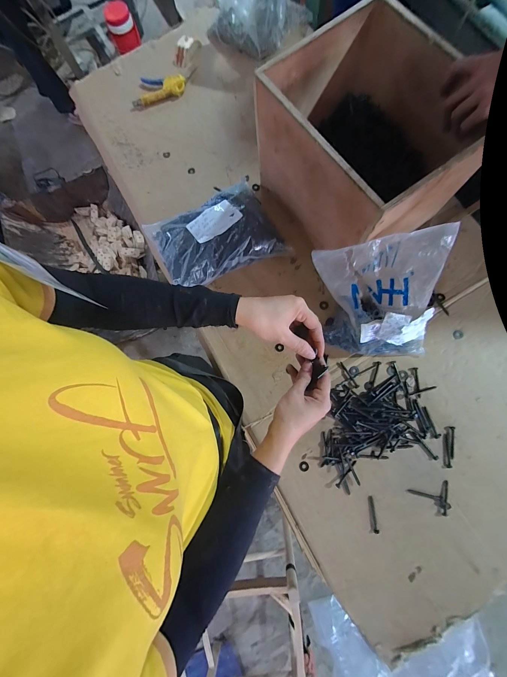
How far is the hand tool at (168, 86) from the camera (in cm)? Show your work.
Edge pixels: (132, 104), (193, 74)
Actual size across the view ~ 18.5 cm
Apparent size = sqrt((193 - 132)**2 + (104 - 74)**2) = 68 px
Focal length ~ 260 px
Depth = focal length * actual size / apparent size = 260 * 18.5 / 68 = 70.7 cm
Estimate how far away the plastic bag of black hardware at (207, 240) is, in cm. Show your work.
Edge pixels: (162, 264), (268, 216)
Actual size across the view ~ 25.9 cm
Apparent size = sqrt((268 - 162)**2 + (264 - 216)**2) = 116 px
Depth = focal length * actual size / apparent size = 260 * 25.9 / 116 = 58.1 cm
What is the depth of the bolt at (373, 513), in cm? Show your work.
Edge pixels: (368, 495), (376, 535)
Actual size across the view ~ 7.6 cm
Apparent size = sqrt((376 - 368)**2 + (535 - 495)**2) = 41 px
Depth = focal length * actual size / apparent size = 260 * 7.6 / 41 = 48.2 cm
